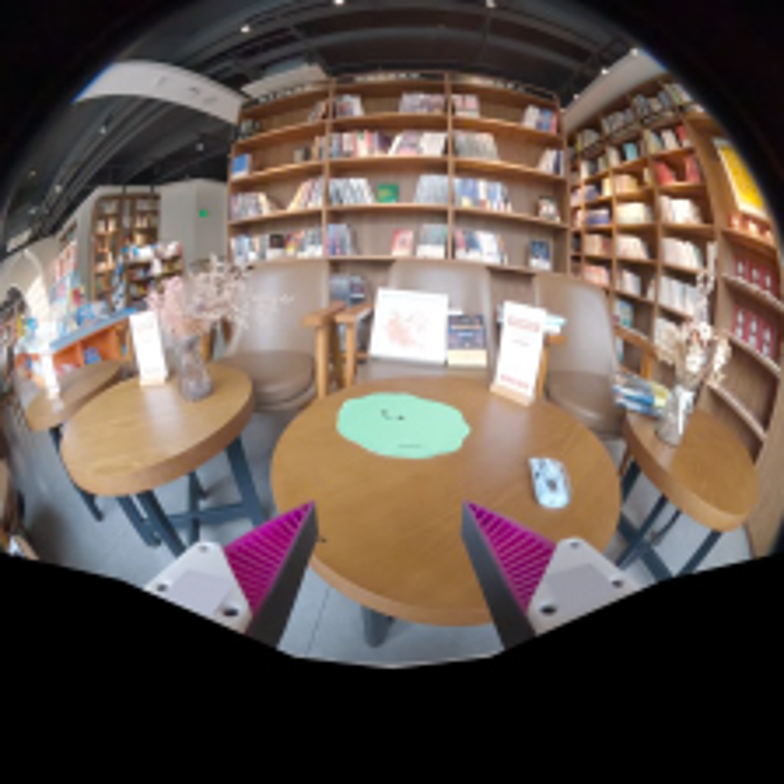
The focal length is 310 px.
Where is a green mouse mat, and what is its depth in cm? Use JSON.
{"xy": [404, 425], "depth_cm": 56.3}
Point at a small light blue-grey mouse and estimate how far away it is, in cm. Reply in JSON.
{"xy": [551, 481], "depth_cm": 39.3}
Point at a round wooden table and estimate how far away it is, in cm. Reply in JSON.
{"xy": [369, 509], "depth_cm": 37.2}
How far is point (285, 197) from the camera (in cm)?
205.1
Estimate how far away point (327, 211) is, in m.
1.905
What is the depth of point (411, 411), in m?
0.614
